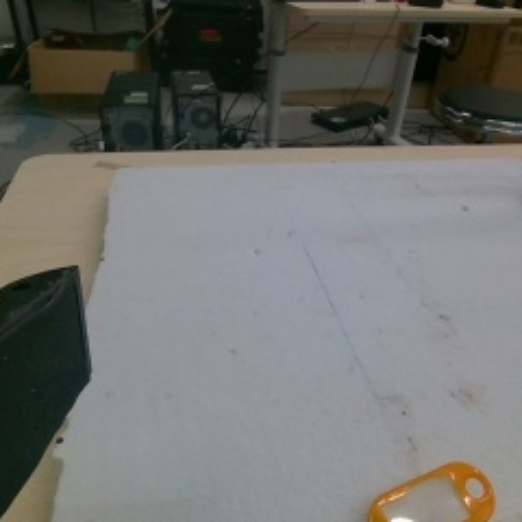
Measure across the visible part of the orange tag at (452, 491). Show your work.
True span ≈ 4.0 cm
Edge pixels: (383, 491), (494, 491)
Apparent span = 494 - 383 = 111 px
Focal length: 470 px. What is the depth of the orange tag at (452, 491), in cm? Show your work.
Distance from the camera = focal length * true span / apparent span = 470 * 4.0 / 111 = 16.9 cm
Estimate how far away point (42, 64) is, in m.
2.370
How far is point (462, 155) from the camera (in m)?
0.514
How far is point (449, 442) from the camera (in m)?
0.202
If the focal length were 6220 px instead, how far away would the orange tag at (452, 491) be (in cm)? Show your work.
Distance from the camera = focal length * true span / apparent span = 6220 * 4.0 / 111 = 224.1 cm
